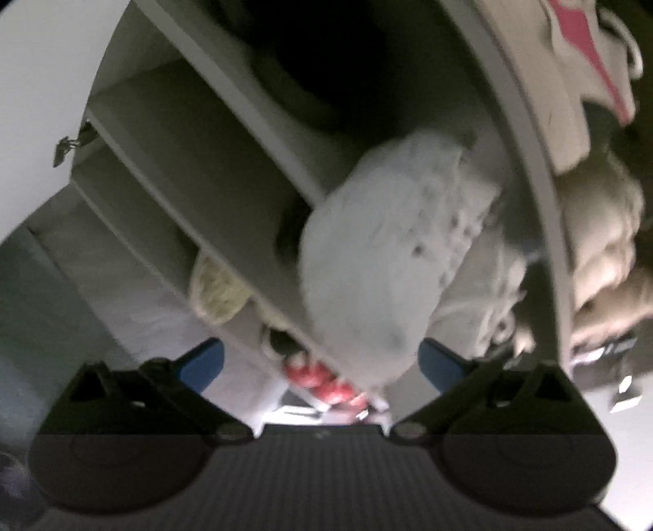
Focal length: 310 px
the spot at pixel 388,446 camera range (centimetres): 5.6
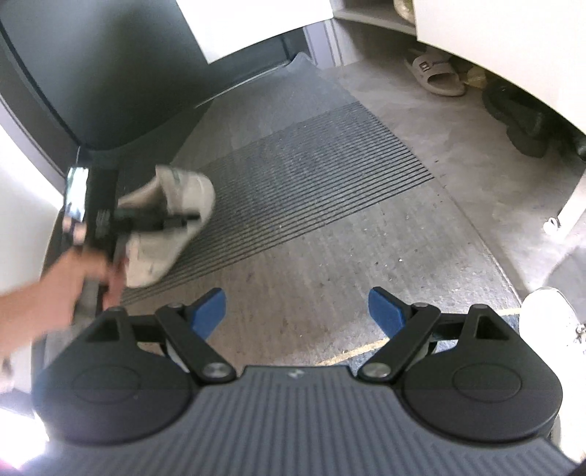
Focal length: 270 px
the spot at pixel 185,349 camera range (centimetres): 6.7
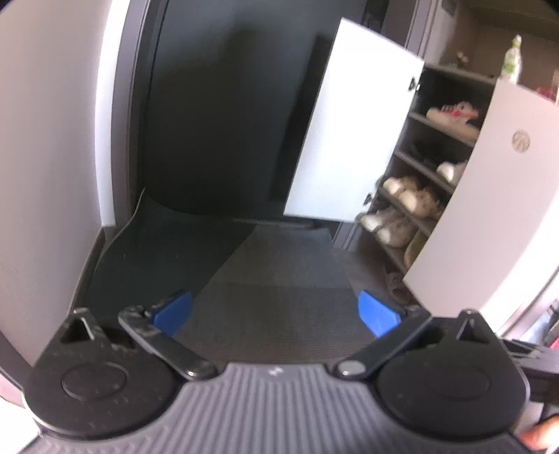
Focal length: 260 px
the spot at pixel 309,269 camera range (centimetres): 108.2
